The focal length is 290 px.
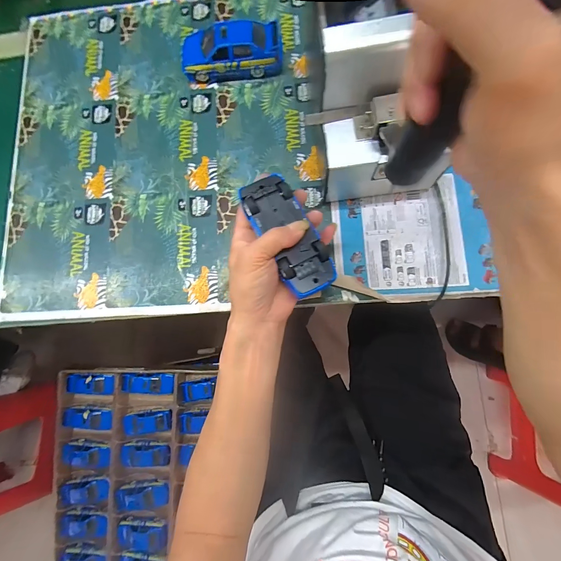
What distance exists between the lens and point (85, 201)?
384 mm

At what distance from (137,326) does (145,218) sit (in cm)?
90.8

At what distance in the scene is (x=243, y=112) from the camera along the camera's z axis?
0.384 meters

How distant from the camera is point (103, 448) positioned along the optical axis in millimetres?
748

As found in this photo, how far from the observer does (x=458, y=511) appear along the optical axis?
1.220 feet

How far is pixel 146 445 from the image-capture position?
70.2cm

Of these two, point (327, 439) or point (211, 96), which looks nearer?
point (211, 96)

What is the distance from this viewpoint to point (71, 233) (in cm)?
38.0

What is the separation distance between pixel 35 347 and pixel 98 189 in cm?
111.7

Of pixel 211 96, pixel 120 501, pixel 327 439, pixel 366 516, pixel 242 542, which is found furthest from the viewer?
pixel 120 501

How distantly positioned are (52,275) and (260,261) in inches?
11.66

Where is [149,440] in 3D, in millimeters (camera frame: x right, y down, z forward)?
(-321, 391, 717)

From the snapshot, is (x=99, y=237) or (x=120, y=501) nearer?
(x=99, y=237)

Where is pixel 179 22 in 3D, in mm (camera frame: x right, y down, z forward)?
(-144, -367, 418)

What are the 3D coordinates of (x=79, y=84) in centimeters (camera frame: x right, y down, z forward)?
(-28.2, -27.5, 41.2)

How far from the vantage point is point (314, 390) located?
0.523 m

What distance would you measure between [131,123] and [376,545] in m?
0.579

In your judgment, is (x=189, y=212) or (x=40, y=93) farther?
(x=40, y=93)

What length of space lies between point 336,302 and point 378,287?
50 millimetres

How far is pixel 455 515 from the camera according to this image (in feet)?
1.212

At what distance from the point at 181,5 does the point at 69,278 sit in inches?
16.19

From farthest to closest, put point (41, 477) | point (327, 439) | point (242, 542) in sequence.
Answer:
point (41, 477), point (327, 439), point (242, 542)

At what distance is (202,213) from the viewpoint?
368mm
